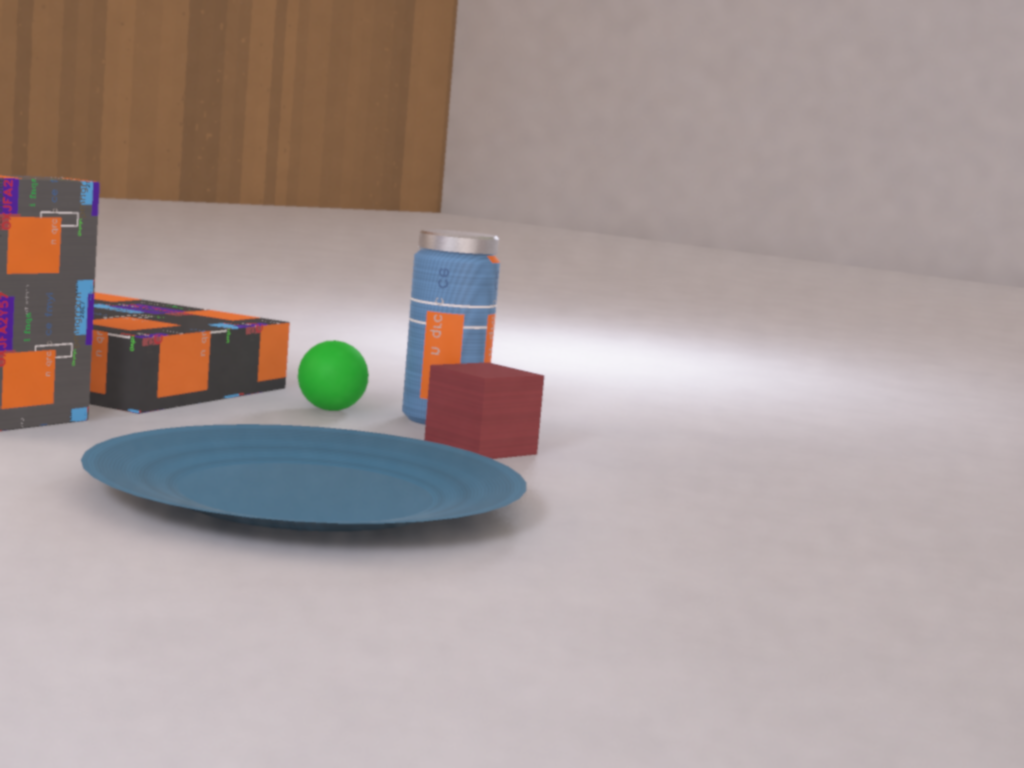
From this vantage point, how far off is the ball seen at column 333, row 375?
117.8 centimetres
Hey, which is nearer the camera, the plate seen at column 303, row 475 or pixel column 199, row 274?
the plate seen at column 303, row 475
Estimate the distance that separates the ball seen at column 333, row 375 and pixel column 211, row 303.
74.3 centimetres
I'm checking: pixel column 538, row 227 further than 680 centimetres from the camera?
no
